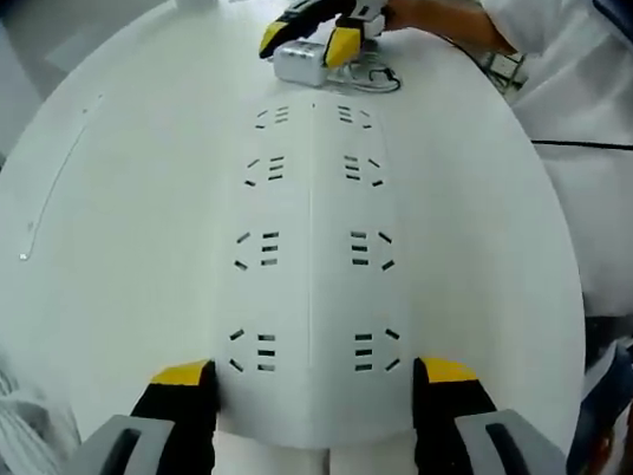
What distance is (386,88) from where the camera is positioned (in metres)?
0.200

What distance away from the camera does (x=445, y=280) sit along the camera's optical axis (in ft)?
0.445

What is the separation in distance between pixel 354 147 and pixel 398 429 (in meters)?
0.140

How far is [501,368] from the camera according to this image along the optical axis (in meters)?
0.112

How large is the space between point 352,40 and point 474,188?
0.152 meters

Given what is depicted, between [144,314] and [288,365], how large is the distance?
103 mm

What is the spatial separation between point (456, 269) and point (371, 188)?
0.078 meters

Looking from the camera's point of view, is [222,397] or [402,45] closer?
[222,397]

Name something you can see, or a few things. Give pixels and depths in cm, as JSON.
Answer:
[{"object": "bench", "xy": [131, 212], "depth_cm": 15.1}, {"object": "power strip", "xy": [311, 259], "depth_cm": 10.0}, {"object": "charger", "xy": [297, 62], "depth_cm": 17.5}]

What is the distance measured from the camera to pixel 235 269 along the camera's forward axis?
10.3 centimetres

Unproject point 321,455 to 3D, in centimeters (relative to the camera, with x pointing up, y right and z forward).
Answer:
(-11.5, 0.4, 9.5)

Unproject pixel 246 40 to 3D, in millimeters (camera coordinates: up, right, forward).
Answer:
(278, -95, 260)

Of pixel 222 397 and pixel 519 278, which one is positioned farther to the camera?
pixel 519 278

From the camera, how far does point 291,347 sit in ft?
0.288

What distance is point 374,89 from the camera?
0.199 meters

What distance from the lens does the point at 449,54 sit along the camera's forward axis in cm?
27.1

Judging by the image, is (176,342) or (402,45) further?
(402,45)

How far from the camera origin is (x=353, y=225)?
10.8 centimetres
